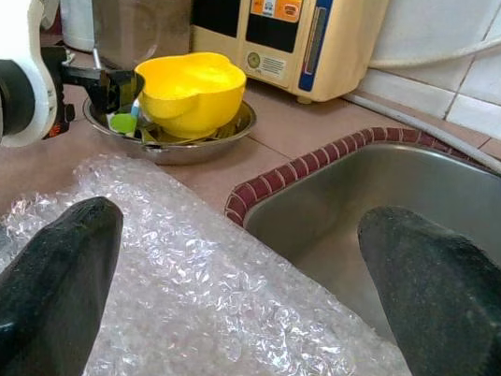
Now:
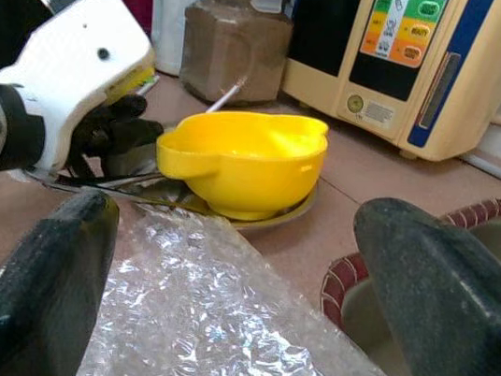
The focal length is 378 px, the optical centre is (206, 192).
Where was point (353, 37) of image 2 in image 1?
[244, 1]
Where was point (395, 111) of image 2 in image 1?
[286, 62]
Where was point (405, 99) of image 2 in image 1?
[291, 51]
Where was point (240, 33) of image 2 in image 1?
[143, 4]
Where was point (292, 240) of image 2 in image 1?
[202, 175]
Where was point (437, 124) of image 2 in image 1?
[318, 70]
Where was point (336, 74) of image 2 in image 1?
[234, 35]
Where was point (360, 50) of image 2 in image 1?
[250, 12]
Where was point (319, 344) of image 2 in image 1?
[209, 227]
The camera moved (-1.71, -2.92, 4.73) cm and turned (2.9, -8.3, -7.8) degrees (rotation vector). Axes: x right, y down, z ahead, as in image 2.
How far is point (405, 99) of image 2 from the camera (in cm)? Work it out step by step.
In image 1: (291, 51)
Lens distortion: small
Corrected for the turn = (291, 51) rotated by (-2.9, 8.3, 7.8) degrees = (367, 83)
Disparity in x = 367 − 405 = -38 px
Pixels from centre = 367 − 206 = 161 px
Depth = (focal length × move right − pixels from centre × move ahead) / disparity = (378 × (-1.71) − 161 × 4.73) / (-38) = (-646.38 − 761.53) / (-38) = -1407.91 / (-38) = 37.1 cm
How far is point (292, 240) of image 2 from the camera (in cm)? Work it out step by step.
In image 1: (202, 175)
Lens distortion: small
Corrected for the turn = (202, 175) rotated by (-2.9, 8.3, 7.8) degrees = (258, 197)
Disparity in y = 197 − 240 = -43 px
Pixels from centre = 197 − 192 = 5 px
Depth = (focal length × move down − pixels from centre × move ahead) / disparity = (378 × (-2.92) − 5 × 4.73) / (-43) = (-1103.76 − 23.65) / (-43) = -1127.41 / (-43) = 26.2 cm
